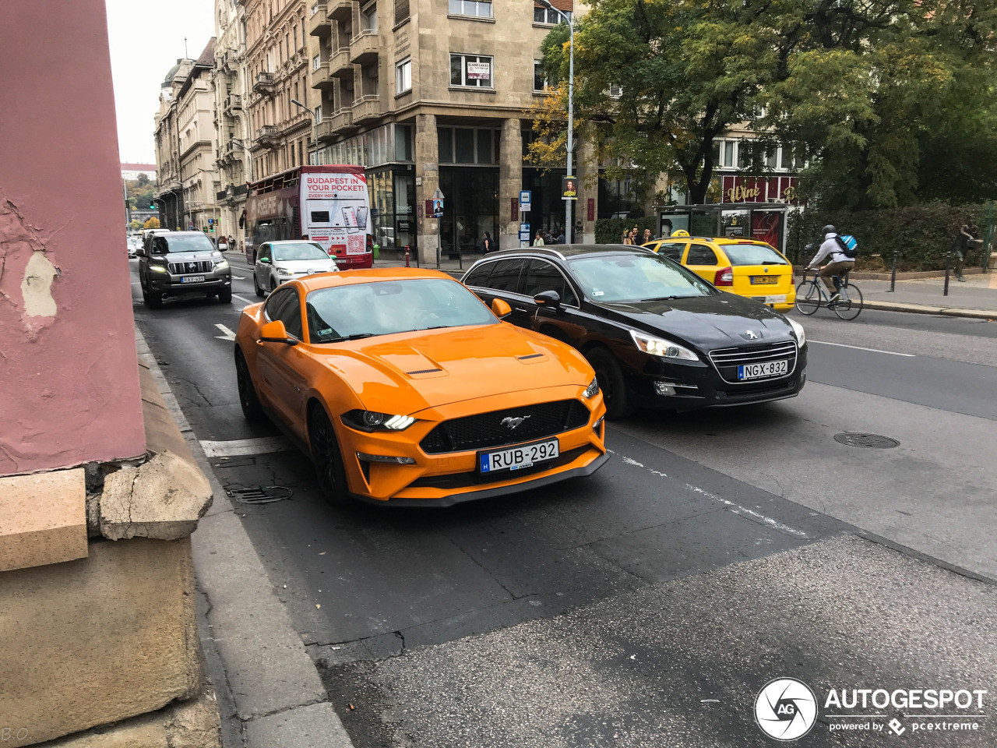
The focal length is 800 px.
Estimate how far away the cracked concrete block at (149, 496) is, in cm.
244.3
